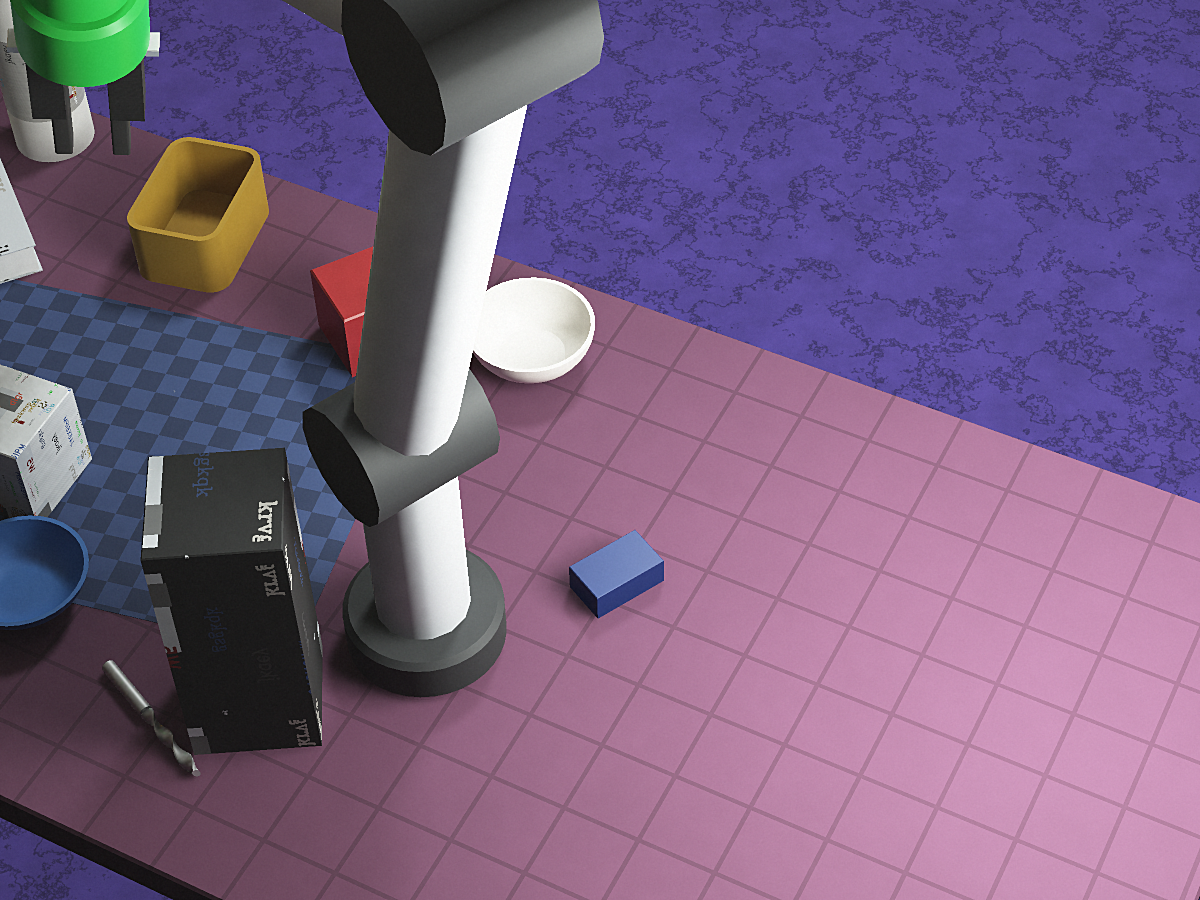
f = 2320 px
> From the camera's point of view, is the bowl at pixel <533, 330> or the spot at <420, 261> farther away?
The bowl at pixel <533, 330> is deeper.
> If I'm looking through this camera, how far away is the spot at <271, 60>?
Looks like 3.22 metres.
> The block at pixel <616, 573> or the bin at pixel <198, 214>, which one's closer?
The block is closer.
> Give me the depth of the spot at <426, 62>.
I'd say 0.95 metres.
> I wonder if the spot at <945, 384> is further away from the camera than the spot at <343, 348>.
Yes.
> Need depth of the spot at <453, 822> from the camera.
1.38 metres from the camera.
> What's the z-distance of the spot at <965, 126> from the camera?
Its depth is about 3.10 metres.
